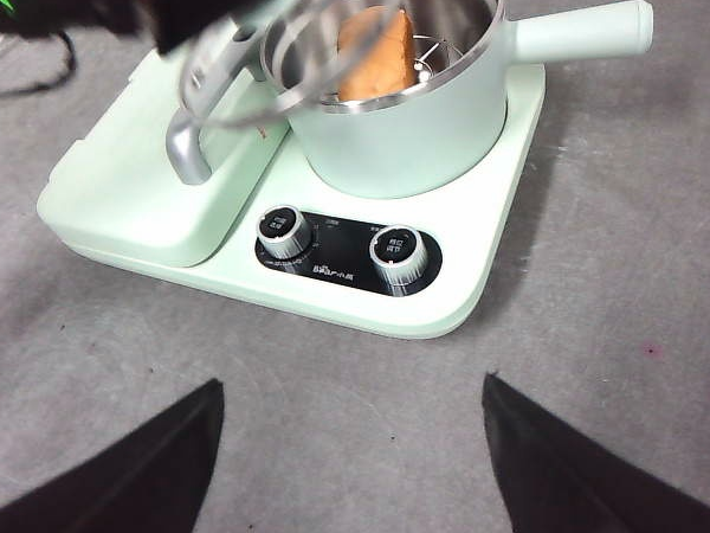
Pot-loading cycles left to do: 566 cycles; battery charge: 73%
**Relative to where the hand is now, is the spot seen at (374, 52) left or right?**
Going by the photo, right.

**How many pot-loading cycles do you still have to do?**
I still have 566 cycles to do.

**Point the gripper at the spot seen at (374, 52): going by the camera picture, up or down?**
Up, in the camera frame.

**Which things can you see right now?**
I can see a pale green cooker with two control knobs, a pot with a handle, an orange-brown block, a blurry clear lid and a grey surface.

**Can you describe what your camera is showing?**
A pale green electric cooker with two knobs sits on a grey surface, holding an open pot with an orange-brown block inside, while a blurry clear lid is in view above it.

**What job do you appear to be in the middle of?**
I seem to be moving a lid over an open pot that has an orange-brown item in it.

